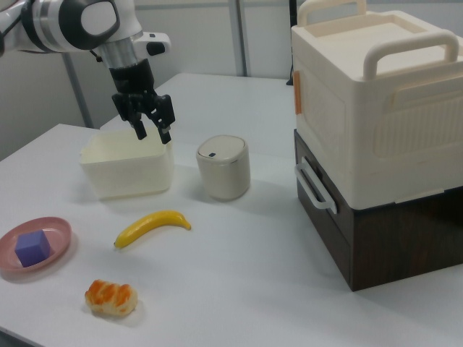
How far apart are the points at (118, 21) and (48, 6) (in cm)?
11.2
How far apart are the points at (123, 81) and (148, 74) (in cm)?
5.0
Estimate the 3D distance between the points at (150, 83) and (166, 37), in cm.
9.0
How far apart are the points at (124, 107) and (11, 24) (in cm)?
26.3
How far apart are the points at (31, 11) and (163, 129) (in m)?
0.31
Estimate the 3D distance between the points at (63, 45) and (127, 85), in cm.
14.8
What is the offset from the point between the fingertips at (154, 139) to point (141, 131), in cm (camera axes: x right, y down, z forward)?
-3.0, -1.9, 1.1
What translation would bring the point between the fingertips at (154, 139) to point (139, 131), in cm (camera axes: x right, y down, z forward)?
-3.2, -1.9, 0.7
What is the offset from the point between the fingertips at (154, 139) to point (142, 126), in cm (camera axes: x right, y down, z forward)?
-2.8, -3.0, 1.0
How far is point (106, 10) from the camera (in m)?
0.71
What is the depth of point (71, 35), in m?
0.68
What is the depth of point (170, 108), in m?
0.85
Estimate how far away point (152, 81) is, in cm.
84.6
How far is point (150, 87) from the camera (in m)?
0.84
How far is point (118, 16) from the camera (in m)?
0.75
